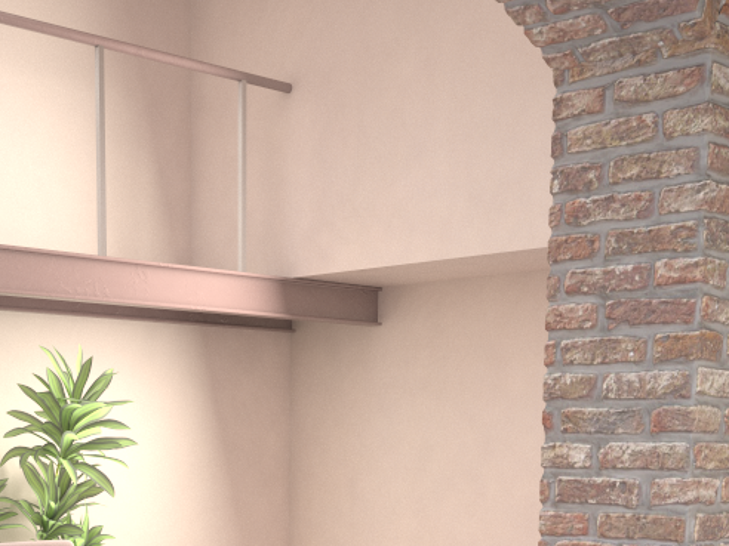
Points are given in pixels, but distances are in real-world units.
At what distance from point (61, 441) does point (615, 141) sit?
370 centimetres

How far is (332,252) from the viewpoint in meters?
7.06

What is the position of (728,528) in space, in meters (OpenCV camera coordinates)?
(0.83, 0.57, 3.06)

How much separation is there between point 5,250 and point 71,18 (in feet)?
5.94

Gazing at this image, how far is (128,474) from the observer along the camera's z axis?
7.23m

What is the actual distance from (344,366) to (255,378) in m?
0.54

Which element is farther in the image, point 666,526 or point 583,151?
point 583,151

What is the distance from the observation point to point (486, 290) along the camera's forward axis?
7.22m

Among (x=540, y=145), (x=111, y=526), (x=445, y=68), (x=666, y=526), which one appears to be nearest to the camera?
(x=666, y=526)

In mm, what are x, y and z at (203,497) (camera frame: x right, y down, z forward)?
(-911, 1253, 7598)

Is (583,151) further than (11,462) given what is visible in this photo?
No

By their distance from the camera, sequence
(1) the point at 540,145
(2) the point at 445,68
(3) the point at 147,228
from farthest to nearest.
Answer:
(3) the point at 147,228 → (2) the point at 445,68 → (1) the point at 540,145

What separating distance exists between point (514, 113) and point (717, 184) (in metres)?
3.33

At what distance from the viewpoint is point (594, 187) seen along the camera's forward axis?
3212mm

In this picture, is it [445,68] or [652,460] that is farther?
[445,68]

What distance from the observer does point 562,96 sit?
3301 millimetres

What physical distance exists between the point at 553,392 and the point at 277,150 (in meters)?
4.37

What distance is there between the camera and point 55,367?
248 inches

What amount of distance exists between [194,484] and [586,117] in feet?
15.7

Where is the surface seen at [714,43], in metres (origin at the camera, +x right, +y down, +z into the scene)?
(0.72, -0.45, 3.06)

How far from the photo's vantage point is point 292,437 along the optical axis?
8111 mm

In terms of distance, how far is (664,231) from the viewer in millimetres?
3073

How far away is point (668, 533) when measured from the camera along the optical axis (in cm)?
297
